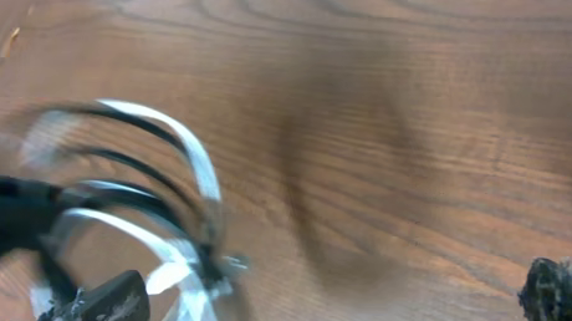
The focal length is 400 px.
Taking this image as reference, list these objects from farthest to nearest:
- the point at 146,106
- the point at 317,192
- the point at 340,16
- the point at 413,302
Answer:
the point at 146,106 → the point at 340,16 → the point at 317,192 → the point at 413,302

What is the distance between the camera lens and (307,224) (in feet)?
1.12

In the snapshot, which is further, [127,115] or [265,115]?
[127,115]

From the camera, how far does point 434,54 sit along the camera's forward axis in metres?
0.33

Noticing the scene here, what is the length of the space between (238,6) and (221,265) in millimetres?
309

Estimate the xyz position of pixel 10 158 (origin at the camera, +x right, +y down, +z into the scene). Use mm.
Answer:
(-432, -3, 677)

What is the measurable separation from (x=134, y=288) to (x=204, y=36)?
1.492 ft

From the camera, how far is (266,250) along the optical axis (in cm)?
35.6

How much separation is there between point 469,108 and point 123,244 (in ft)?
1.24

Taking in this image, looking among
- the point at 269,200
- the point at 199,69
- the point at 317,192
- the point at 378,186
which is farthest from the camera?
the point at 199,69

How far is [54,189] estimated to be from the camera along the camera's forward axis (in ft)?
0.68

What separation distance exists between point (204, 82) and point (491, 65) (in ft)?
1.03

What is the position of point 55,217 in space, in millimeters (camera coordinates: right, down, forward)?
(-107, 27, 199)

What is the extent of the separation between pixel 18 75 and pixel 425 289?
81.1cm

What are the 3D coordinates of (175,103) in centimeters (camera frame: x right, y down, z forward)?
(-13.0, -6.8, 49.8)

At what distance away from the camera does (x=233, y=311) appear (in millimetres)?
352

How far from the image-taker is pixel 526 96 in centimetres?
27.8

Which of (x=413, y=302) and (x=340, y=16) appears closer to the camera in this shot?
(x=413, y=302)

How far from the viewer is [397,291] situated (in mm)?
282

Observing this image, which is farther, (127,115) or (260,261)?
(127,115)

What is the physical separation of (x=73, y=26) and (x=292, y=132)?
1.790 ft

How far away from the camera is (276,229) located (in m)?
0.36

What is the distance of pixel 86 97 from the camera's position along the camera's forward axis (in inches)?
24.32
